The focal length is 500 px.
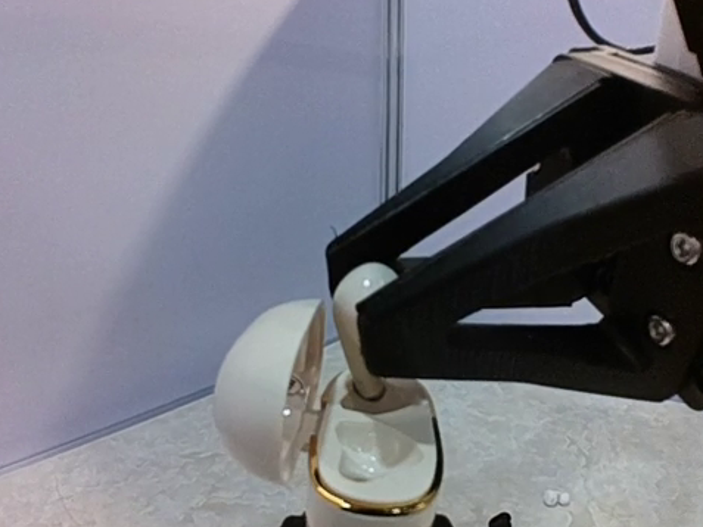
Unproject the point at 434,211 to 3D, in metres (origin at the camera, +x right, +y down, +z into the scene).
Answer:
(0.017, -0.011, 0.103)

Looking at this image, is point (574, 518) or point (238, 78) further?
point (238, 78)

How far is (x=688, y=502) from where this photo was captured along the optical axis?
418 mm

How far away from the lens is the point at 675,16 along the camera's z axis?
0.300 ft

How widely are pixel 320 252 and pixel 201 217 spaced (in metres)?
0.257

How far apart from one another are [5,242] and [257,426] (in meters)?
0.556

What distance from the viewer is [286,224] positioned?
2.660ft

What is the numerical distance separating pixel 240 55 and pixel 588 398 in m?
0.715

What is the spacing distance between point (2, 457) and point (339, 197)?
0.682 m

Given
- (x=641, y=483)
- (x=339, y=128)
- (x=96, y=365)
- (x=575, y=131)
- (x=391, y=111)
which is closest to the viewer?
(x=575, y=131)

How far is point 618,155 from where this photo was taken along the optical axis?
0.080m

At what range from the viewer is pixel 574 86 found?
10.2 cm

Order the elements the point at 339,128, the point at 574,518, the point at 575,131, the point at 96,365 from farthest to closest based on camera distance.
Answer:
the point at 339,128 → the point at 96,365 → the point at 574,518 → the point at 575,131

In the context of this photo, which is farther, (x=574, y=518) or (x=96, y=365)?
(x=96, y=365)

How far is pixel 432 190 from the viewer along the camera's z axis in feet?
0.329

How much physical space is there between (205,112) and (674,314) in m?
0.668

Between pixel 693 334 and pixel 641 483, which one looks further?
pixel 641 483

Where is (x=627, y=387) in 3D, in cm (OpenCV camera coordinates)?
(6.0, 2.7, 9.6)

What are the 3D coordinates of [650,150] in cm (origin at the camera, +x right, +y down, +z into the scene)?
(5.3, -2.0, 7.7)

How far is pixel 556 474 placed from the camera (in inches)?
19.69

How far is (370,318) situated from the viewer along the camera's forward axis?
0.281 ft

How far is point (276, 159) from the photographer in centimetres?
77.0

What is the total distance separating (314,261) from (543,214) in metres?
0.798
